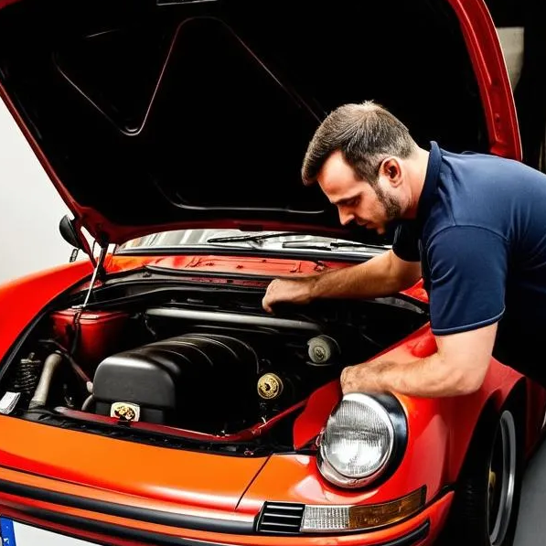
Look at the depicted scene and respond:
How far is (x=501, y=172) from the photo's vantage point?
200cm

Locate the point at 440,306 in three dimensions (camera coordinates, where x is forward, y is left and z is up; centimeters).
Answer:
(189, -35, -7)

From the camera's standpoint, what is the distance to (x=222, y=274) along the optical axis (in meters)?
2.96

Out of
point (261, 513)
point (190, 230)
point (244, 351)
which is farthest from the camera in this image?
point (190, 230)

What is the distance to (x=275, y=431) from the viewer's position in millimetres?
2352

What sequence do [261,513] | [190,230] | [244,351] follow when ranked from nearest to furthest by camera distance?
1. [261,513]
2. [244,351]
3. [190,230]

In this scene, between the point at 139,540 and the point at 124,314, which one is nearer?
the point at 139,540

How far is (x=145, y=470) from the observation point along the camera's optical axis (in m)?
2.01

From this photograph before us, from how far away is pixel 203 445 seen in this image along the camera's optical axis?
211cm

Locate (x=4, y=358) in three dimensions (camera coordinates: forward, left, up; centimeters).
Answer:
(253, 77, -25)

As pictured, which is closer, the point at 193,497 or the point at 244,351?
the point at 193,497

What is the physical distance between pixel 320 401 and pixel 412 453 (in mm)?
343

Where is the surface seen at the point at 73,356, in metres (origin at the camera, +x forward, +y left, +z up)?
(2.76, 0.63, -0.26)

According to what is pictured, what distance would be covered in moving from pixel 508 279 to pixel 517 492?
3.42 feet

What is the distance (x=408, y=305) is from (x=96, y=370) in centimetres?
94

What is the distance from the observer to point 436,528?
6.78 feet

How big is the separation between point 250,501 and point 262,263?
126cm

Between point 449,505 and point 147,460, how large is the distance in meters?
0.74

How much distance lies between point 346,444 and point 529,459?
6.39 feet

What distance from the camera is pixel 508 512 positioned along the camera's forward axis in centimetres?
279

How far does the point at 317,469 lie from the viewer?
1.95 meters

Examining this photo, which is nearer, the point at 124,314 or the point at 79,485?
the point at 79,485

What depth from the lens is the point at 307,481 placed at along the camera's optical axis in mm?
1923
